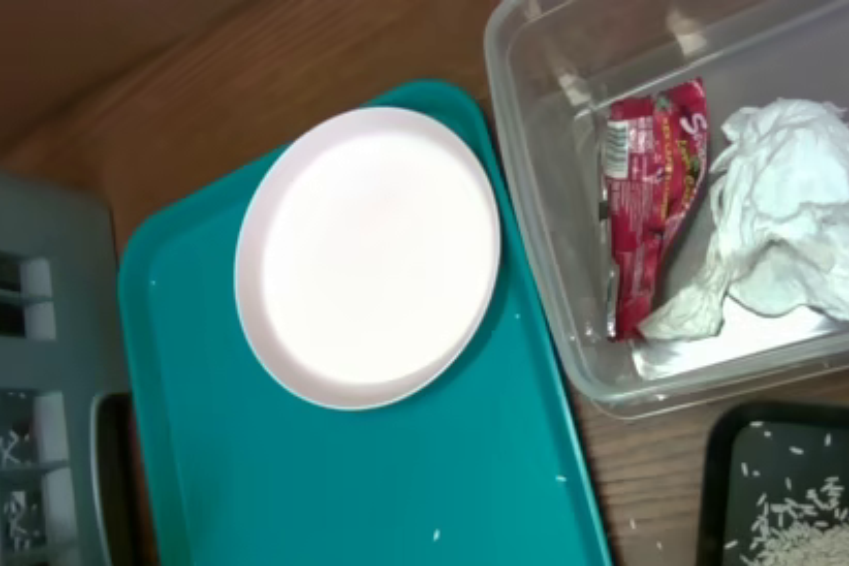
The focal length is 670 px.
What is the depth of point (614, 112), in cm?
36.3
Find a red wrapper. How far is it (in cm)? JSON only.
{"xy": [653, 143], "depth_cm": 35.0}
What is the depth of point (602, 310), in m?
0.32
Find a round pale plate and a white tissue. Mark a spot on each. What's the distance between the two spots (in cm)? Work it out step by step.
Round pale plate: at (370, 234), depth ≈ 42.6 cm
White tissue: at (806, 248), depth ≈ 30.6 cm
Gap in the image plane ≈ 22.2 cm
Depth gap = 42.6 − 30.6 = 12.0 cm
Straight-line distance = √(gap in the image plane² + depth gap²) = √(22.2² + 12.0²) = 25.2 cm
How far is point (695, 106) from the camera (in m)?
0.33
